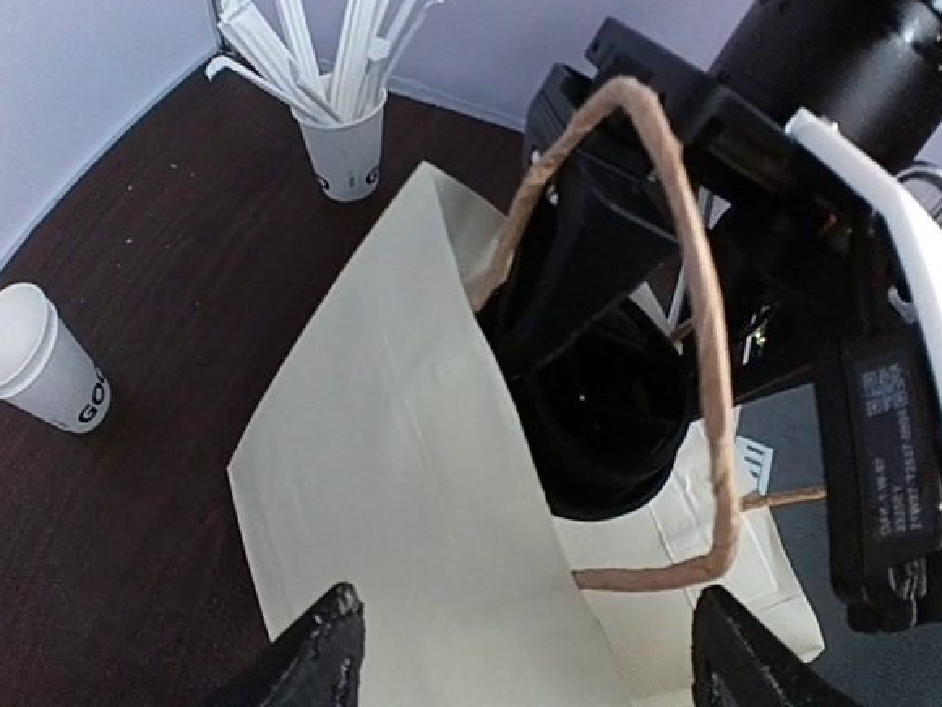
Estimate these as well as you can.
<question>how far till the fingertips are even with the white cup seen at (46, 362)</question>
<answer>0.187 m</answer>
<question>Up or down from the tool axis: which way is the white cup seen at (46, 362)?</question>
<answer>Down</answer>
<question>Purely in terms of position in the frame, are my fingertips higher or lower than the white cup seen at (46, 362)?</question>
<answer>Lower</answer>
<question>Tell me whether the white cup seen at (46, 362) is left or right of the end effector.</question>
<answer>Left</answer>
